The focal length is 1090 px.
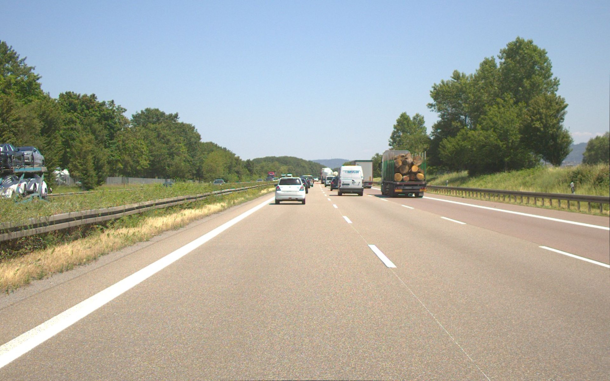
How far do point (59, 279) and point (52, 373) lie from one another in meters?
8.26

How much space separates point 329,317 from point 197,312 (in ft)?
4.80

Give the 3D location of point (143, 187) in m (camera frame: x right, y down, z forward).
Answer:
(-5.12, 0.03, 34.88)

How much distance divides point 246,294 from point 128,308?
77.4 inches

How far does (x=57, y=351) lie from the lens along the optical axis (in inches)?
372

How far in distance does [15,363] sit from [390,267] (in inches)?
392

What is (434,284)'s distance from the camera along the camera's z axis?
15.4m

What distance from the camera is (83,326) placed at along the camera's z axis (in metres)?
11.1

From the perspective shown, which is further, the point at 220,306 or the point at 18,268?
the point at 18,268

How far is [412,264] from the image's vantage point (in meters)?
18.9

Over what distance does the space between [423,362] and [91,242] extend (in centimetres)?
1532

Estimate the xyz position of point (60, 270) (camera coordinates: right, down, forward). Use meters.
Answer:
(-3.87, 1.34, 17.43)

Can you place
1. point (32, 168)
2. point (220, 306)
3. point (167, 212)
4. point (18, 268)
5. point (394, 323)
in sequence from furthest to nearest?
point (32, 168) → point (167, 212) → point (18, 268) → point (220, 306) → point (394, 323)

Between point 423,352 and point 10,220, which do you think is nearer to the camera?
point 423,352

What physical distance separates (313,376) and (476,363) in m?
1.46

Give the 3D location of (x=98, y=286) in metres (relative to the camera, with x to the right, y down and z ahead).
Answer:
(-2.82, 1.36, 14.98)

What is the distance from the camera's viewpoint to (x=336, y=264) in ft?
61.6

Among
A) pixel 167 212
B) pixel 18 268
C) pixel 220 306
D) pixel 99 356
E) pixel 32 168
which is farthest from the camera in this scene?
pixel 32 168

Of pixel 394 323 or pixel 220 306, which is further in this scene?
pixel 220 306

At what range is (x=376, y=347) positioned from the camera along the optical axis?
31.8 ft

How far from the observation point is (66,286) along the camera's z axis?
15.1 metres

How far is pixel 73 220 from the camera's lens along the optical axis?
2247cm

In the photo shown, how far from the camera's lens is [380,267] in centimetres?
1827
